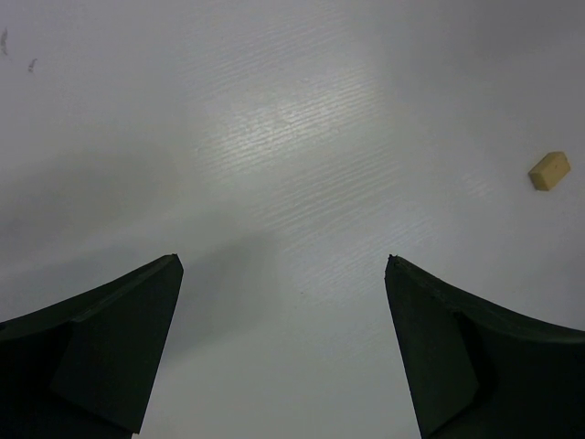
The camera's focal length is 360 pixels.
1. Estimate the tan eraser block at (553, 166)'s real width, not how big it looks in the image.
Maybe 1.0 inches.
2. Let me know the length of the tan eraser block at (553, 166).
1.5 inches or so.
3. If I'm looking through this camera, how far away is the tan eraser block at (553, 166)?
That's 12.7 inches.
